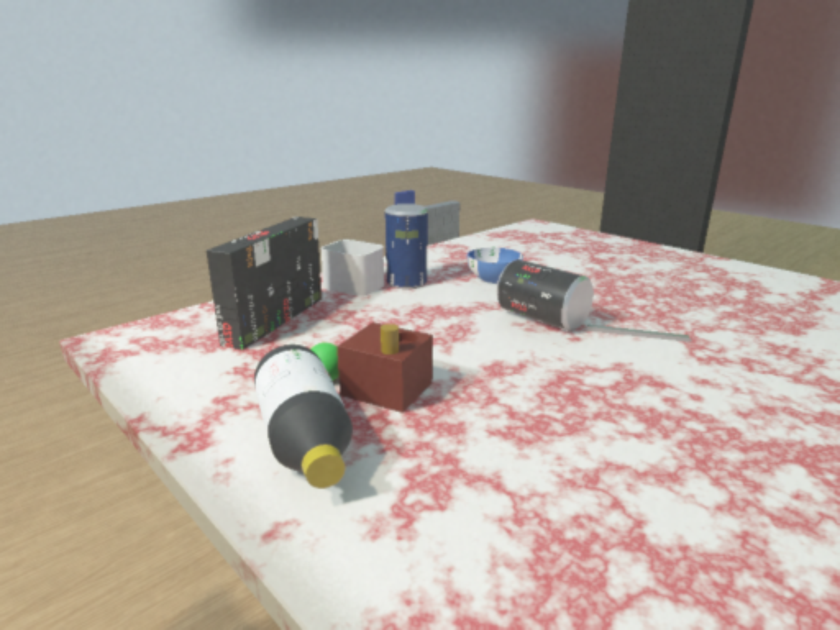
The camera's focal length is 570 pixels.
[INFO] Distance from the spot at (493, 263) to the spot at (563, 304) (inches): 7.7
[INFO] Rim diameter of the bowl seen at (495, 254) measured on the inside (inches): 3.4
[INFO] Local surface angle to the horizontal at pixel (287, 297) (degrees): 90
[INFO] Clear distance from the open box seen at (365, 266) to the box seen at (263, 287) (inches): 1.5
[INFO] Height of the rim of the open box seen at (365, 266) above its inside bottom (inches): 2.4
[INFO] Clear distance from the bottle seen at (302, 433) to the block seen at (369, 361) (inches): 0.6
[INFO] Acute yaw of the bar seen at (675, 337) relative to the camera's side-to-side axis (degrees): 16
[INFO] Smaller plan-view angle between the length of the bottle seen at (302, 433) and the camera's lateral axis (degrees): 69
